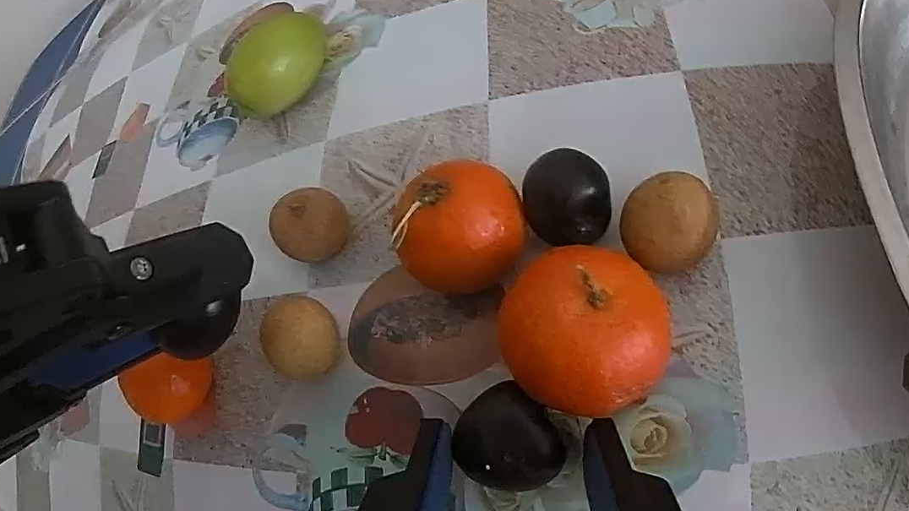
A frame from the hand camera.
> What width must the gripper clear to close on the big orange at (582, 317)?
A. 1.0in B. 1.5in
B
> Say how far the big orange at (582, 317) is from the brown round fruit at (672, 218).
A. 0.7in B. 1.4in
B
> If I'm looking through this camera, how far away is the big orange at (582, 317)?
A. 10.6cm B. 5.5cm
A
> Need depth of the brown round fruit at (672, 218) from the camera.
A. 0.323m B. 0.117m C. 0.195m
B
